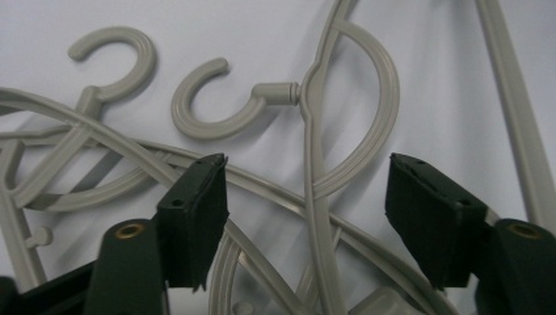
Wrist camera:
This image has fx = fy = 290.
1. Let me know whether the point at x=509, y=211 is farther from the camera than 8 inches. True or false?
False
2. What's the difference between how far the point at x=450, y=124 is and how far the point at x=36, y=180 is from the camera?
Approx. 0.9 inches
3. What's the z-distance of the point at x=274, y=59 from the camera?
Approx. 7.7 inches
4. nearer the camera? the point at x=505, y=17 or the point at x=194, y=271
The point at x=194, y=271
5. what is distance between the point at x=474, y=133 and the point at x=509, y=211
Approx. 1.9 inches
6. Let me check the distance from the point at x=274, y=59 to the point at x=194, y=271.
Approx. 6.2 inches
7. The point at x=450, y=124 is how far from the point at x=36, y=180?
Approx. 9.3 inches
